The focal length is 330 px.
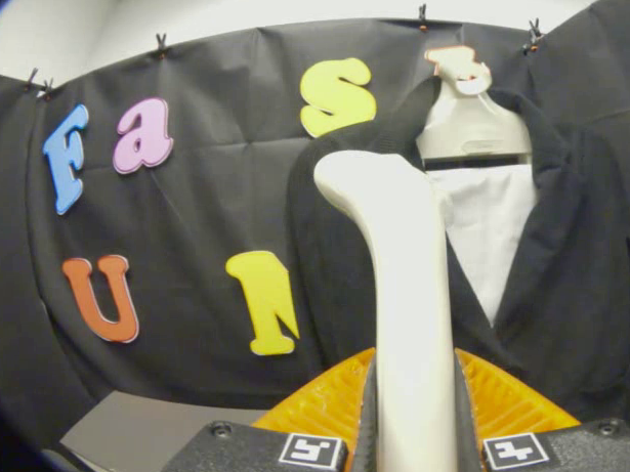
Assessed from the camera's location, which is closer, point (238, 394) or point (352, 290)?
point (352, 290)

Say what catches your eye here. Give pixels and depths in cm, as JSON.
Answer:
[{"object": "hanging jacket", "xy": [577, 297], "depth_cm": 26.4}, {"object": "upright garment steamer", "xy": [405, 307], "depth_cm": 11.5}]

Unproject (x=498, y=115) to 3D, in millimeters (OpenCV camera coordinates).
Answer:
(200, -162, 310)

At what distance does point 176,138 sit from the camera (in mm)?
768

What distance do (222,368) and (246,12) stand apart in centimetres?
114.7

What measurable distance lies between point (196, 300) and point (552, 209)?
795mm

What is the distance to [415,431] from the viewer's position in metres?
0.091

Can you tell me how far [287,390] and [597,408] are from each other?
0.736 metres

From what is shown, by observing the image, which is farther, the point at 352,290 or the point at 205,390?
the point at 205,390

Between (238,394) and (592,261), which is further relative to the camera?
(238,394)

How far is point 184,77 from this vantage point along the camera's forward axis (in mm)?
758

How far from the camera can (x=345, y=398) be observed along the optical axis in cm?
10.2

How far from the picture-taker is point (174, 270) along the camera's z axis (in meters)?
0.794

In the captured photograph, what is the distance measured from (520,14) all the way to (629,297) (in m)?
1.153

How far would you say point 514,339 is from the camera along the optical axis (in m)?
0.278

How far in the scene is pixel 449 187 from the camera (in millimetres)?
301

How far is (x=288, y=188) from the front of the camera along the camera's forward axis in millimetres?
353

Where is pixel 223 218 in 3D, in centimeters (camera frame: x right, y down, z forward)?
(-22.6, -4.5, 78.3)
